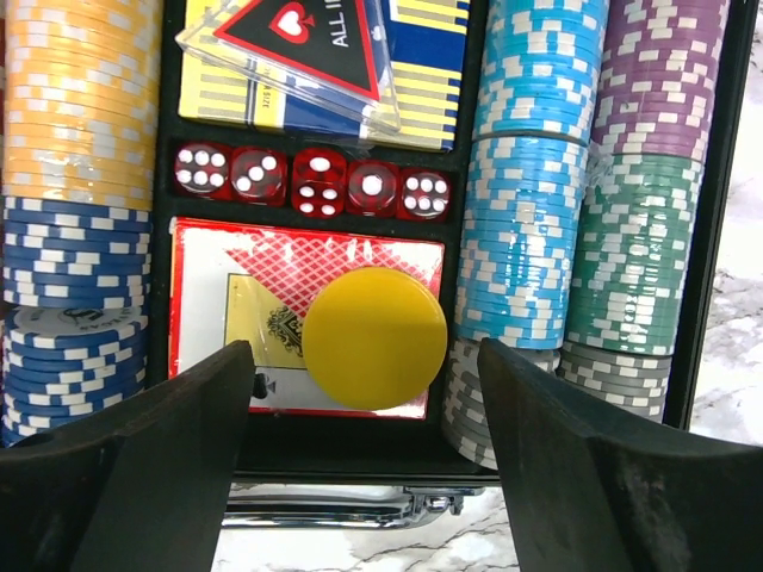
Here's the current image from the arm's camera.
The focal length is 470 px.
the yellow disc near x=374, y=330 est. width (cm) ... 5
